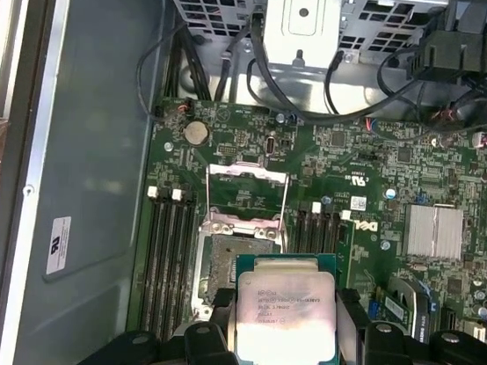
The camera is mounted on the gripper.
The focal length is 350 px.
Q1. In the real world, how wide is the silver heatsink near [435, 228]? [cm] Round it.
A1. 5

